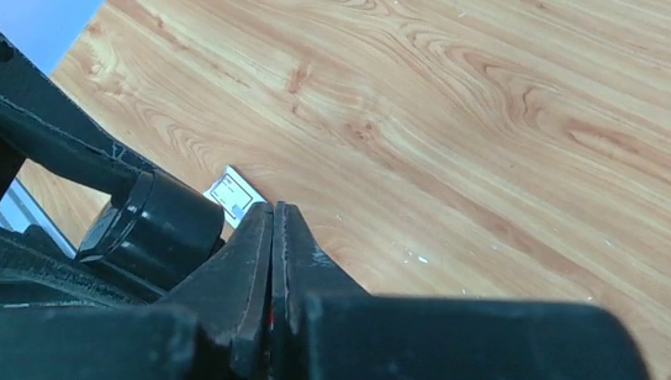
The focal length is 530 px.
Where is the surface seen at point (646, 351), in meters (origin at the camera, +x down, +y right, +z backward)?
(0.103, 0.199, -0.374)

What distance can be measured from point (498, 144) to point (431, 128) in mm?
56

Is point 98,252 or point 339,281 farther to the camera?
point 98,252

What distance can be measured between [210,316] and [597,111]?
41.4 cm

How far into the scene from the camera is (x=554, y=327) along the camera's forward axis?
36 mm

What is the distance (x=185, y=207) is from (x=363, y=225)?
0.33m

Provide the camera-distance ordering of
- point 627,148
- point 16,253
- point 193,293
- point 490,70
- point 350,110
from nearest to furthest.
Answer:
point 193,293 → point 16,253 → point 627,148 → point 490,70 → point 350,110

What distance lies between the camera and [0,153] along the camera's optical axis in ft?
0.56

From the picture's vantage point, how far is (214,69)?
55.4 centimetres

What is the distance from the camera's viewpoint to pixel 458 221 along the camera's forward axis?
43.3cm

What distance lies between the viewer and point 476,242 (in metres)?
0.42

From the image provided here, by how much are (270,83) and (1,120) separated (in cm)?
39.6

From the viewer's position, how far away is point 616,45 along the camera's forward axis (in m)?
0.43

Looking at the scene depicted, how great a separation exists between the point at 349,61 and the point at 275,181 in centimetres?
13.5

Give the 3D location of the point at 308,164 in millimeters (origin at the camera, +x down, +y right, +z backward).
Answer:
(-23, -26, -487)

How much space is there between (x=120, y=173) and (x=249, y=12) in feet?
1.49

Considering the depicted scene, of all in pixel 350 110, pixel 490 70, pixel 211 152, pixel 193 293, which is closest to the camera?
pixel 193 293

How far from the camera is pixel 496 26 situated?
0.46 m

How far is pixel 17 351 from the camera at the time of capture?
31 millimetres

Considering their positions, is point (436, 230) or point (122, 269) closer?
point (122, 269)

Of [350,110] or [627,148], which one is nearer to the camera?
[627,148]

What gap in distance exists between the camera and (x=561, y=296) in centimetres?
39.7

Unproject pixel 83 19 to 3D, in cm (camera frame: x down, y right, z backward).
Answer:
(-23.6, -35.0, -68.4)
